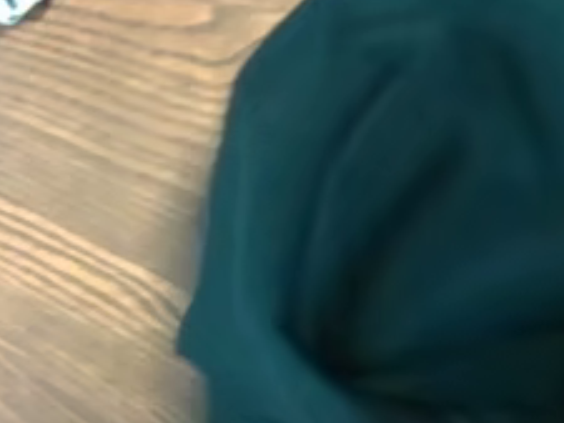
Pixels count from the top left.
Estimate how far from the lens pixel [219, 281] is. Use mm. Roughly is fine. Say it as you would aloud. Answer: three hundred forty-one millimetres
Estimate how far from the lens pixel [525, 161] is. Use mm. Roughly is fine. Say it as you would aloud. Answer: two hundred fifty-five millimetres
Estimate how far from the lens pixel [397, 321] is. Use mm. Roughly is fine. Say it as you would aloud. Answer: two hundred seventy-two millimetres
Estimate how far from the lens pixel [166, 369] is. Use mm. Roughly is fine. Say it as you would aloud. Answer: three hundred sixty-nine millimetres
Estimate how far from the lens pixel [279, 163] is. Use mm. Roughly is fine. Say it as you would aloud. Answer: three hundred ten millimetres
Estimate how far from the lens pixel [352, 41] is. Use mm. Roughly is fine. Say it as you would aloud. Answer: three hundred millimetres
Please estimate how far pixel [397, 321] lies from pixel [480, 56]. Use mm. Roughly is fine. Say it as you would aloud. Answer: ninety-four millimetres
